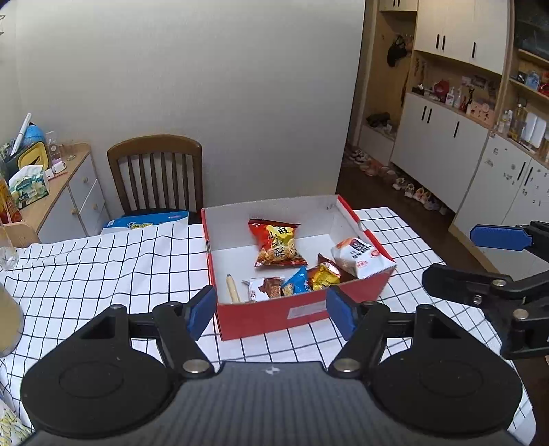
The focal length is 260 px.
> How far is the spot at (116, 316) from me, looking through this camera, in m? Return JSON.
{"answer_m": 0.080}
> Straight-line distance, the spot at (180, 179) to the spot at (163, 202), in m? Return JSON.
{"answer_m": 0.152}
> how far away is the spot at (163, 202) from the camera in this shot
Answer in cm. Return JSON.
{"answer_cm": 115.2}
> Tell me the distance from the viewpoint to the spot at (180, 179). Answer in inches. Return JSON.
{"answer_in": 43.1}
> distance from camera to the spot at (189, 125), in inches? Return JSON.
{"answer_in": 39.7}
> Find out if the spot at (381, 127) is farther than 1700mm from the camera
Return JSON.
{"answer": true}
